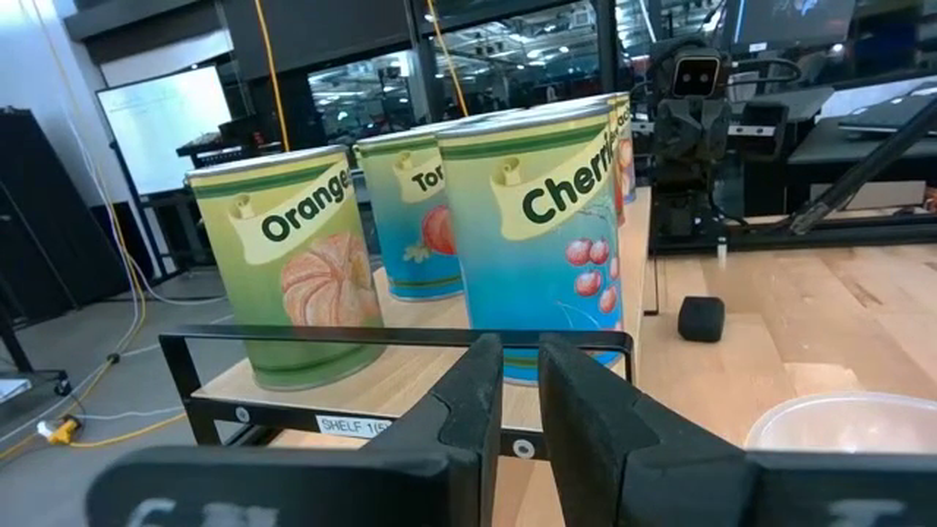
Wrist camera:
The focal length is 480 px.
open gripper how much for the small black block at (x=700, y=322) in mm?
43 mm.
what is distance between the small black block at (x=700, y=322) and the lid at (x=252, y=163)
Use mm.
435 mm.
